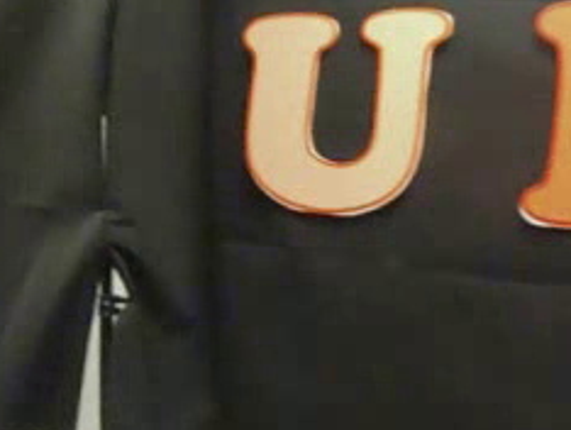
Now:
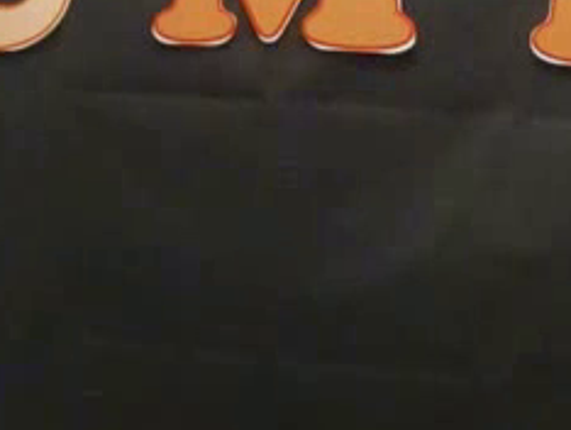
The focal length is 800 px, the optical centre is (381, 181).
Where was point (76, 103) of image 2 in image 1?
[424, 282]
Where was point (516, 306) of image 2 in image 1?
out of view
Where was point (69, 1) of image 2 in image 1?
[415, 164]
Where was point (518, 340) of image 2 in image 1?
out of view
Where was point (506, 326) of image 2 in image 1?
out of view
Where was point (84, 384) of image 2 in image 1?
out of view
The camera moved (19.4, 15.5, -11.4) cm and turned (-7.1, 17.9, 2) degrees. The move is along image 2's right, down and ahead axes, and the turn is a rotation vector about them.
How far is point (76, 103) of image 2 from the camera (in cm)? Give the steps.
In image 1: (424, 282)
Lens distortion: too large to triangulate
Depth by eye ≈ 116.5 cm
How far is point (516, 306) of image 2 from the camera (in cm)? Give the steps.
In image 1: out of view, so can't triangulate
Depth by eye ≈ 109.3 cm
